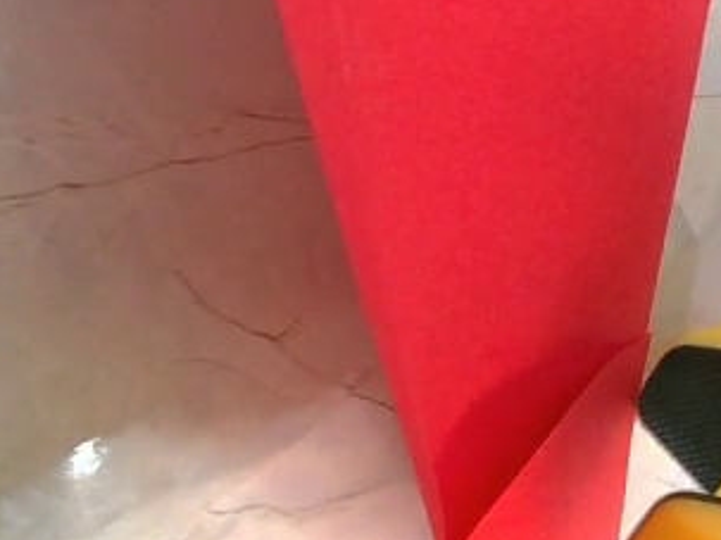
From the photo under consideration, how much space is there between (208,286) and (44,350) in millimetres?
17

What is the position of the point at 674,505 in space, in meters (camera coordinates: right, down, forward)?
(0.036, 0.027, 0.106)

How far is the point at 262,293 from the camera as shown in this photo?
10.2 centimetres

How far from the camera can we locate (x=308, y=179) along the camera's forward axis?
9.9 centimetres

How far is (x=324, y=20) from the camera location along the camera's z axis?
0.09 m

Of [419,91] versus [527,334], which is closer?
[419,91]

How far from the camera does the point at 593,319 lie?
5.16 inches

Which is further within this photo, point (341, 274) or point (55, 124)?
point (341, 274)

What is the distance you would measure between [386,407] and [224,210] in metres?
0.04

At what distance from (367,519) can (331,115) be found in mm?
59

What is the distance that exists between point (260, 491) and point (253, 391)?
1.5 cm

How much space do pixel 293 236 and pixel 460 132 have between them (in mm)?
22

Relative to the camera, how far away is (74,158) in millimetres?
83

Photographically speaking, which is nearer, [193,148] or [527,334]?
[193,148]

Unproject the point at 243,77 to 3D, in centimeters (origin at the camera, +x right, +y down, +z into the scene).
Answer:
(-1.1, -1.8, 9.0)

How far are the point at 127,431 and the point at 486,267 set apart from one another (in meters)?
0.04

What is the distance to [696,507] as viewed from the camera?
0.344 ft

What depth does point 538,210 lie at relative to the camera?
0.12 meters

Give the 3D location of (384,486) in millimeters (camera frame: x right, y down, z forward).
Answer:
(3, 29, 127)

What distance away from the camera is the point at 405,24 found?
0.10 m

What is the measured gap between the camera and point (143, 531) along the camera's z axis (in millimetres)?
105
